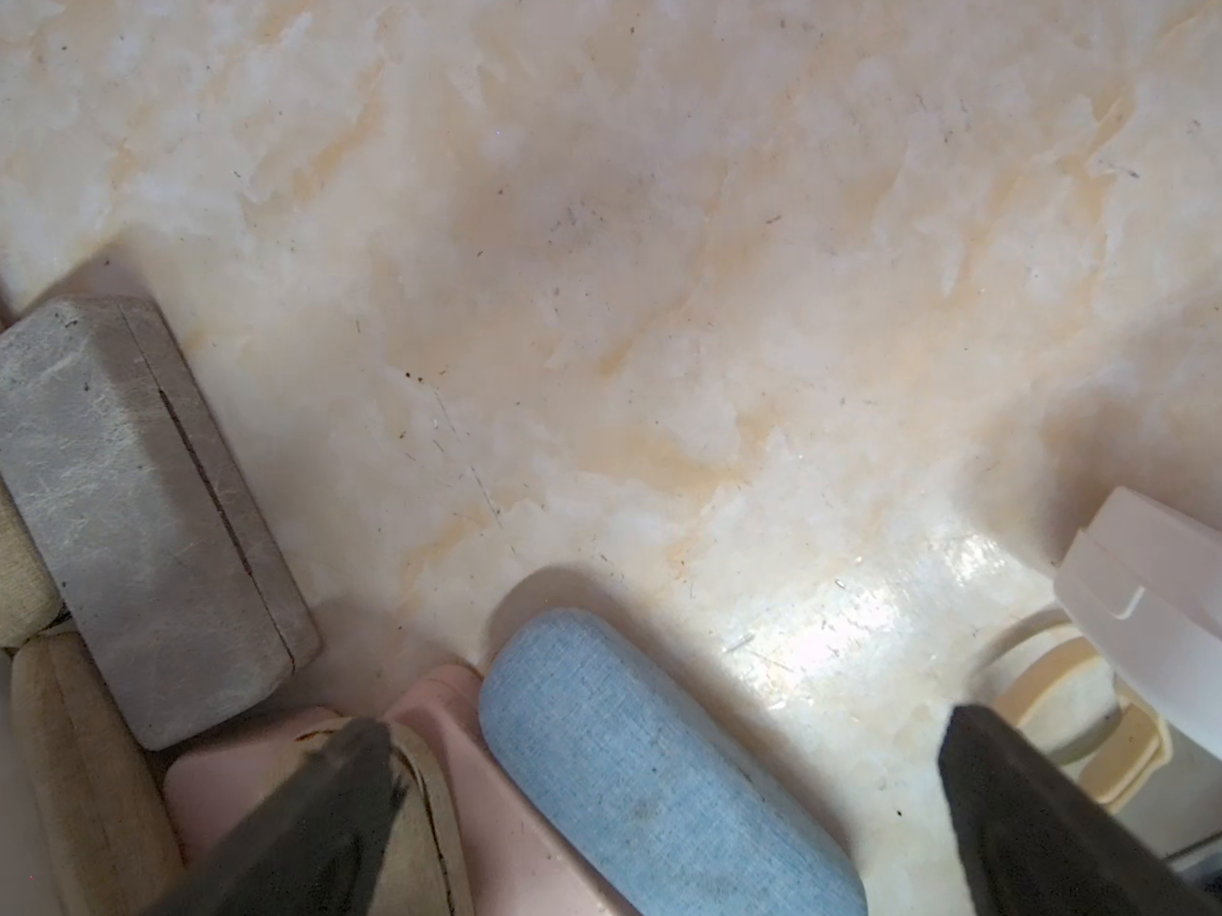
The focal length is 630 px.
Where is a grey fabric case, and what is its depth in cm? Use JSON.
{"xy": [85, 404], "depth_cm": 23.9}
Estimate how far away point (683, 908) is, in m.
0.219
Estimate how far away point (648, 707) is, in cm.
22.2
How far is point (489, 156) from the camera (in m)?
0.240
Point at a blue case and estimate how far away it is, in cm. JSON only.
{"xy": [660, 799], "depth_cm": 21.9}
